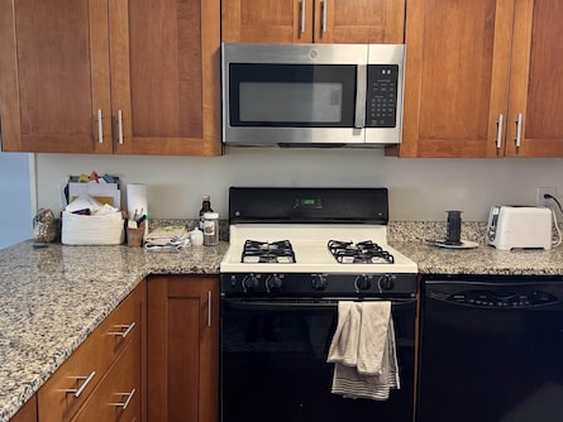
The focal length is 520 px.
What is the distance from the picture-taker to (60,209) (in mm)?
2574

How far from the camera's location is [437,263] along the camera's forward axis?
208 centimetres

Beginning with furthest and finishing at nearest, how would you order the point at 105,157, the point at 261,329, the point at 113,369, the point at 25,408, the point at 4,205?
the point at 4,205 → the point at 105,157 → the point at 261,329 → the point at 113,369 → the point at 25,408

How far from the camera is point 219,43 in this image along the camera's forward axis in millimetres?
2218

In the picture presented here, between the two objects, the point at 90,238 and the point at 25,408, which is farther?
the point at 90,238

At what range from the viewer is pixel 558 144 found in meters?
2.33

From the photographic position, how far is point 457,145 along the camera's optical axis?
2302 millimetres

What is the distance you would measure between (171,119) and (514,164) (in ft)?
5.57

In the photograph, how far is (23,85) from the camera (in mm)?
2235

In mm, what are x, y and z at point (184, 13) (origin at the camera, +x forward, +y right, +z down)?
(2213, -409, -829)

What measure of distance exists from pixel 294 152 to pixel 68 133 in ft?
3.38

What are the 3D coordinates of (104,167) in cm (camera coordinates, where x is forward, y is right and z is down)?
(256, -87, -21)

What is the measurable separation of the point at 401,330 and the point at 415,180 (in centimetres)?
89

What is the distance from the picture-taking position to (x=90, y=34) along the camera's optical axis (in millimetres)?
2214

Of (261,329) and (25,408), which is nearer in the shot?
(25,408)

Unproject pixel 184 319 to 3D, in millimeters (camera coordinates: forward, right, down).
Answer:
(2027, -384, 427)

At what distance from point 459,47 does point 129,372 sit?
6.15 feet

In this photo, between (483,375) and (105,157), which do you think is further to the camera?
(105,157)

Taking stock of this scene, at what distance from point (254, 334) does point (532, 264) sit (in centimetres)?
115

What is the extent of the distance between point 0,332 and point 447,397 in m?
1.66

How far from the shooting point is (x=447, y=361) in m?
2.06

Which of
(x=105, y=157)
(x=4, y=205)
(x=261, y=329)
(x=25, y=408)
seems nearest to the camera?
(x=25, y=408)

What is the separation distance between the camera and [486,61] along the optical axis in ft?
7.44
